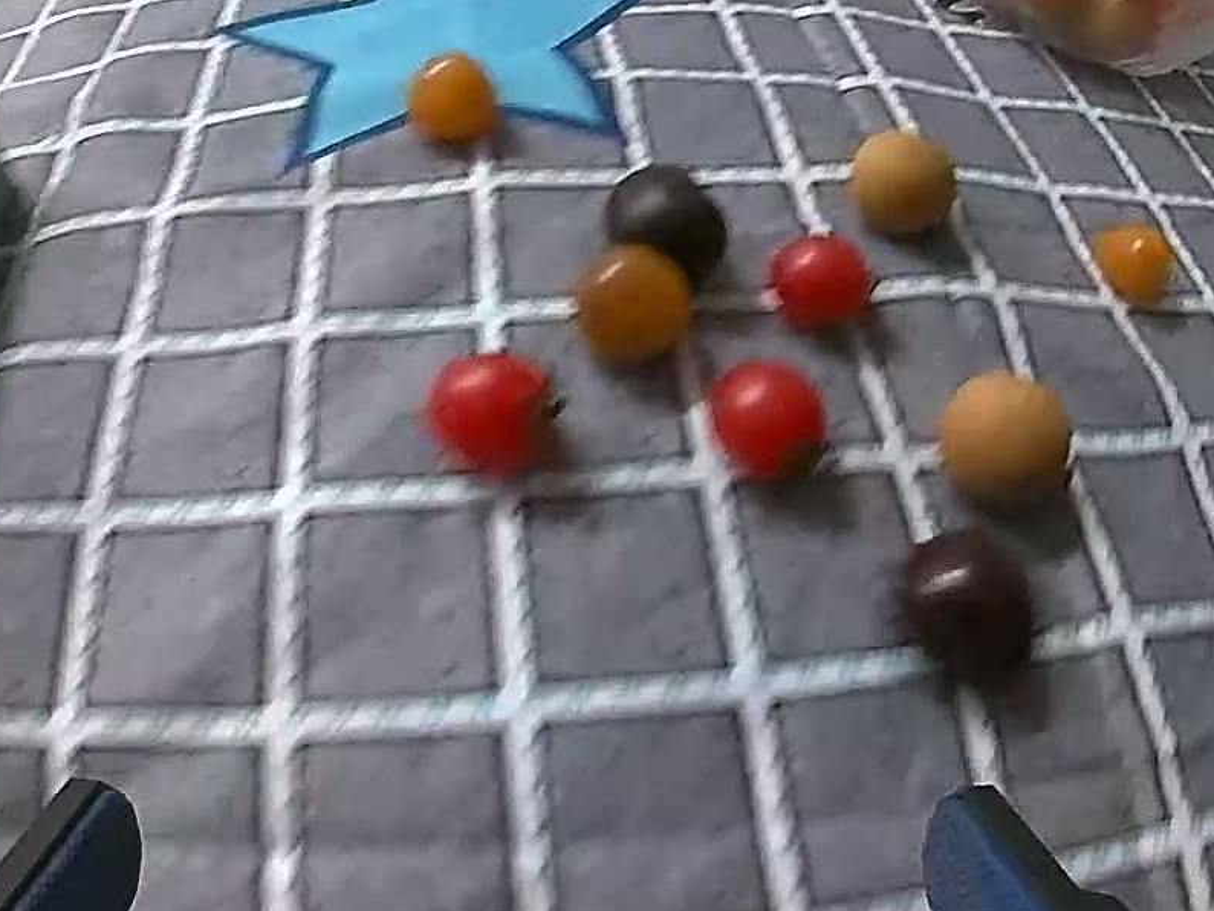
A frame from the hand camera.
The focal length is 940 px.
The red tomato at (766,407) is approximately 2.0 centimeters in width.
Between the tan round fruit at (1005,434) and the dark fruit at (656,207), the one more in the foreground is the tan round fruit.
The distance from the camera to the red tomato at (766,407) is 16.2 centimeters.
